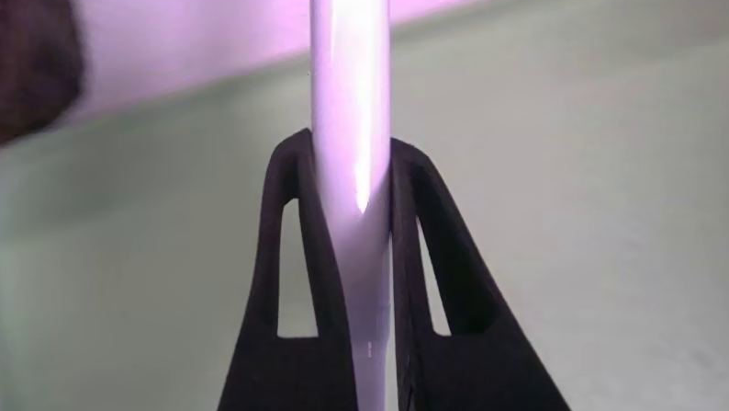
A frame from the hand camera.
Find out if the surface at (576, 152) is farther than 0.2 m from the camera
Yes.

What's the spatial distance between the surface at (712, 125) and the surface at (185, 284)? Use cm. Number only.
22.0

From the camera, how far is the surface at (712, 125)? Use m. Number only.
0.242

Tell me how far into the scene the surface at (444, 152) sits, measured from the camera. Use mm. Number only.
246

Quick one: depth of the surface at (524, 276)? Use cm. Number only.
23.8

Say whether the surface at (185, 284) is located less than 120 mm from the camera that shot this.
No.

